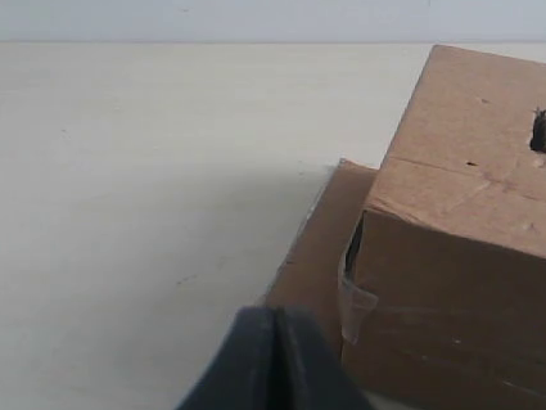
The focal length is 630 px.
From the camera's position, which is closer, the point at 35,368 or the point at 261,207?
the point at 35,368

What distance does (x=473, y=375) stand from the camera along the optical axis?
0.927 ft

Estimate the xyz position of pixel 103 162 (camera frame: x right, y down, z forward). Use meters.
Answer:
(-0.127, -0.032, 0.475)

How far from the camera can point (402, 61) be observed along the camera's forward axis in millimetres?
640

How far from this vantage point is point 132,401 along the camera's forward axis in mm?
309

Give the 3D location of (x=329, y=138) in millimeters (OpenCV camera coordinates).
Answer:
(46, -55, 515)

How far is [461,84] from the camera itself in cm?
35.3

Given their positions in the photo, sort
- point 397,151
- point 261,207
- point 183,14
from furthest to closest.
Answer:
point 183,14, point 261,207, point 397,151

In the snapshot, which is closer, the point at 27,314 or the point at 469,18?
the point at 27,314

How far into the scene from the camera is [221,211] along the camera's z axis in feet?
1.41

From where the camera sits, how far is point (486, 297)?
254mm

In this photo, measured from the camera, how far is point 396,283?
265mm

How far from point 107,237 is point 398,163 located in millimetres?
209

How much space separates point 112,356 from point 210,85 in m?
0.32

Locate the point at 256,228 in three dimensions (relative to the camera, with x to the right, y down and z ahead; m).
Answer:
(-0.011, 0.015, 0.418)

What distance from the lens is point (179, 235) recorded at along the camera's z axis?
40.9 cm

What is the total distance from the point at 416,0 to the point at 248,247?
0.39 m

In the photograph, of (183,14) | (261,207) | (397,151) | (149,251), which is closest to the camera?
(397,151)

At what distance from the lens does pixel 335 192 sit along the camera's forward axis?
17.63 inches

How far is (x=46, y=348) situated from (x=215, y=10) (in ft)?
1.38

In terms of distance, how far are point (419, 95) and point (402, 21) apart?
1.186ft

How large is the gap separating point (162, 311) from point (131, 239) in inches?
2.66

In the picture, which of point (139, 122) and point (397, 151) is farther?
point (139, 122)
